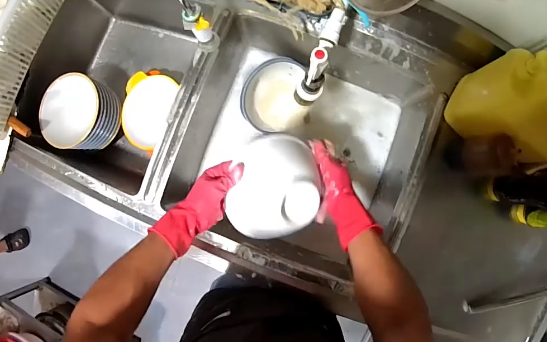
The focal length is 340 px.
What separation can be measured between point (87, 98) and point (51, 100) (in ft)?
0.43

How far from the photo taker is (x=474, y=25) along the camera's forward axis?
1.810 ft

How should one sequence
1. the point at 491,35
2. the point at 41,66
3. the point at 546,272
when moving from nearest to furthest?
the point at 491,35 → the point at 546,272 → the point at 41,66

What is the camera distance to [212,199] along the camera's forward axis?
1.762 feet

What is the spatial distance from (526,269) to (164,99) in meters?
1.01

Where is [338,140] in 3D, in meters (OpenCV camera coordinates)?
(0.172, -0.080, 0.894)

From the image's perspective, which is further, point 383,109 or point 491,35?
point 383,109

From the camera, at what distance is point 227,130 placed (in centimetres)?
89.8

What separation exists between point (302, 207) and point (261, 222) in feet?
0.25

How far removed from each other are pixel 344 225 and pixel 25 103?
2.779ft

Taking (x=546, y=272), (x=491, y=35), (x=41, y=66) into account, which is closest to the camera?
(x=491, y=35)

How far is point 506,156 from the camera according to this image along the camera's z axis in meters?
0.47

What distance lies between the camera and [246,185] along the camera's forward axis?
566 mm

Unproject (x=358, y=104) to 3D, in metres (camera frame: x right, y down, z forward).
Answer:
(0.232, -0.179, 0.901)

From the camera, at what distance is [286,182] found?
55.2cm

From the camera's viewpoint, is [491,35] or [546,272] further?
[546,272]

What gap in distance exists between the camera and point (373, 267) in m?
0.48

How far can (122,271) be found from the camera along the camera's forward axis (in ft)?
1.38

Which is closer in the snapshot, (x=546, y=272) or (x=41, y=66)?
(x=546, y=272)

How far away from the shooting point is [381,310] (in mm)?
440

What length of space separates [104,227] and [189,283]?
1.664 feet

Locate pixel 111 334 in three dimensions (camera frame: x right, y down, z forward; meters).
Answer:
(-0.199, 0.202, 0.355)

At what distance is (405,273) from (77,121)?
80.1 centimetres
